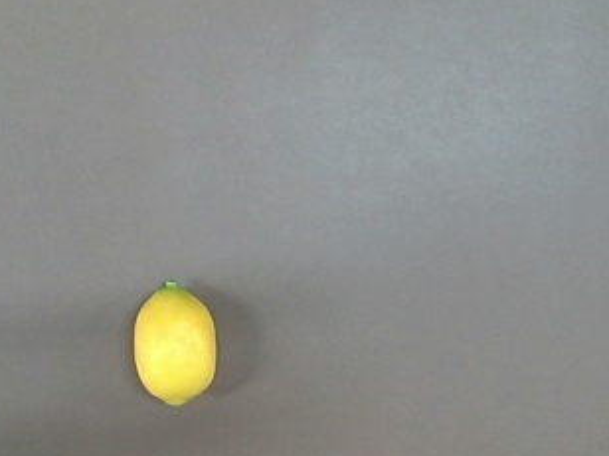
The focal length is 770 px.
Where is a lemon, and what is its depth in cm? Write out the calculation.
Location: (173, 336)
Opposite edges: (175, 285), (175, 405)
Apparent size = 405 - 285 = 120 px
True size ≈ 8.9 cm
Depth = focal length · true size / apparent size = 770 · 8.9 / 120 = 57.1 cm
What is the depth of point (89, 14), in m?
0.577
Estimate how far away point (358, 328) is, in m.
0.606
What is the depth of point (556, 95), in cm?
58.2
